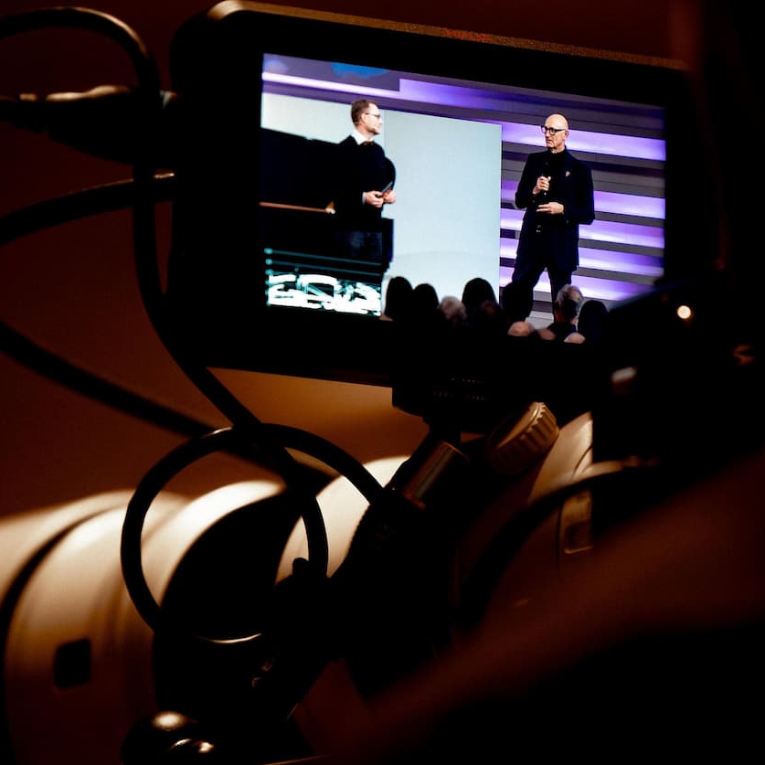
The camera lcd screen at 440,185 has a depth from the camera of 28.3 cm.
